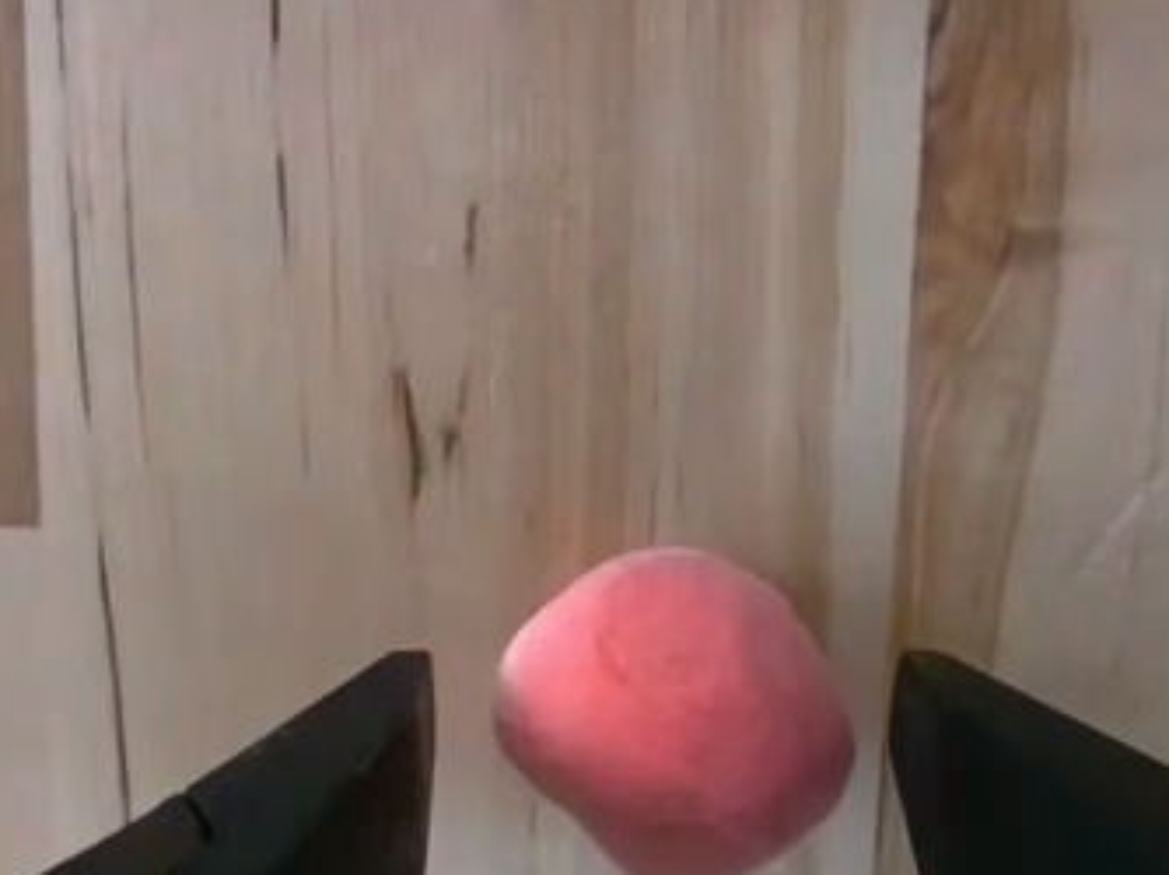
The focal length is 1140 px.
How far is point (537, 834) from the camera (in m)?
0.125
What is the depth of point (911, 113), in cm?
11.7
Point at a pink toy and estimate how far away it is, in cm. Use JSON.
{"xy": [673, 719], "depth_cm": 10.2}
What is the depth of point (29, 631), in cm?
11.7
